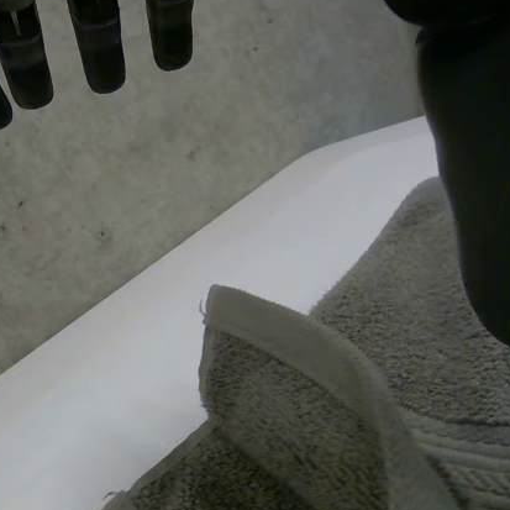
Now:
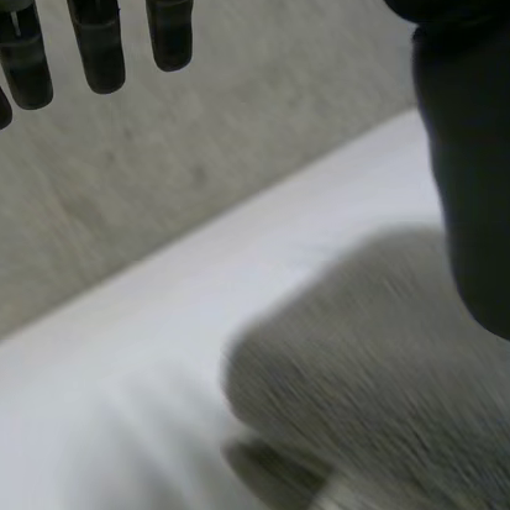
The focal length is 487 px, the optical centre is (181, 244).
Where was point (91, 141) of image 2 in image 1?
out of view
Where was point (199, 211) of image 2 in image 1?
[108, 276]
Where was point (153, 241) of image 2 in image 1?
[61, 315]
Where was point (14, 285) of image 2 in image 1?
out of view
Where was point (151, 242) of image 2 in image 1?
[59, 316]
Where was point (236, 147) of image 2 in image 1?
[140, 205]
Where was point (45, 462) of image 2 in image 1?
out of view
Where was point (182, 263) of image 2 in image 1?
[90, 336]
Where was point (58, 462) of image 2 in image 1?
out of view
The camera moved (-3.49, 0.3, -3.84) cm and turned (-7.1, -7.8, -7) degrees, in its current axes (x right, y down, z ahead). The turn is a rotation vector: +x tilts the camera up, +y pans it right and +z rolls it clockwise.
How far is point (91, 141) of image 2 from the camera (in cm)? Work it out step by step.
In image 1: out of view, so can't triangulate
Depth by eye ~ 65.1 cm
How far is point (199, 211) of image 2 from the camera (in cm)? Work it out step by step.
In image 1: (108, 276)
Lens distortion: small
Without the rotation = (108, 276) rotated by (7.1, 7.8, 7) degrees = (175, 211)
Parallax in x = 175 - 199 = -24 px
Pixels from centre = 175 - 181 = -6 px
Depth = (focal length * move right - pixels from centre * move ahead) / parallax = (487 * (-3.49) - (-6) * (-3.84)) / (-24) = (-1699.63 - 23.04) / (-24) = -1722.67 / (-24) = 71.8 cm
